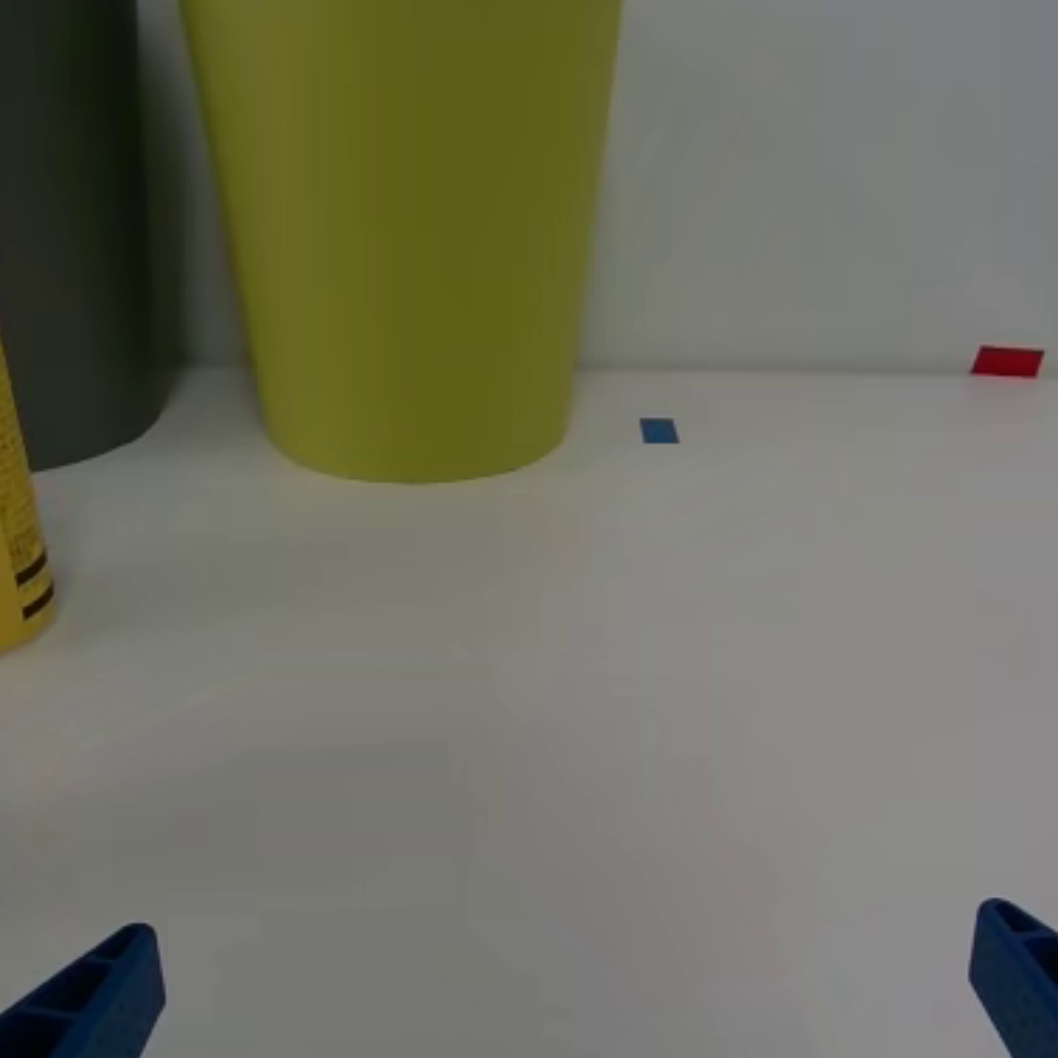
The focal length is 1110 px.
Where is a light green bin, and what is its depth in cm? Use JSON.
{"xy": [408, 186], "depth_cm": 44.6}
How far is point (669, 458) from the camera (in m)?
0.56
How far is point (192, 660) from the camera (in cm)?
38.5
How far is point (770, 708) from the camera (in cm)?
37.7
